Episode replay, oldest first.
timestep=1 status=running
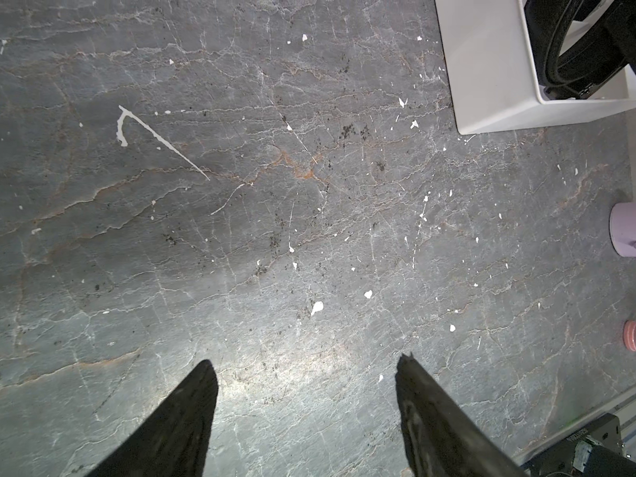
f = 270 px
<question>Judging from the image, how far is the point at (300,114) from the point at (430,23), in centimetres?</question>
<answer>20.1</answer>
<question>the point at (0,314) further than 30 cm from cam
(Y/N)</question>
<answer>N</answer>
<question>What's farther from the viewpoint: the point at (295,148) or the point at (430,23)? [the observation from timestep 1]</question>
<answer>point at (430,23)</answer>
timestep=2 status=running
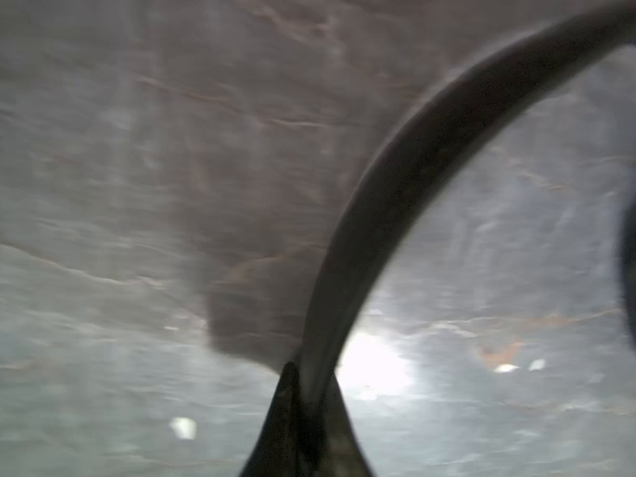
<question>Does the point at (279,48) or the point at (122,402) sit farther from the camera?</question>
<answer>point at (122,402)</answer>
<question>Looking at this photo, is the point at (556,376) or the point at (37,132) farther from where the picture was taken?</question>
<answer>point at (556,376)</answer>
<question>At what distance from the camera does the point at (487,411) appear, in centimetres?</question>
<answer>11.9</answer>
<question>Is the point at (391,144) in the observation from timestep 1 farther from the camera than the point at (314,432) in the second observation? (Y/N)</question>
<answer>Y</answer>
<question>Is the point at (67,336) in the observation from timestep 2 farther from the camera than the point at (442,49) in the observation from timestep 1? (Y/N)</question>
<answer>N</answer>
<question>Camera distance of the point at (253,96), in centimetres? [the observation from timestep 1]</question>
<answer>20.8</answer>
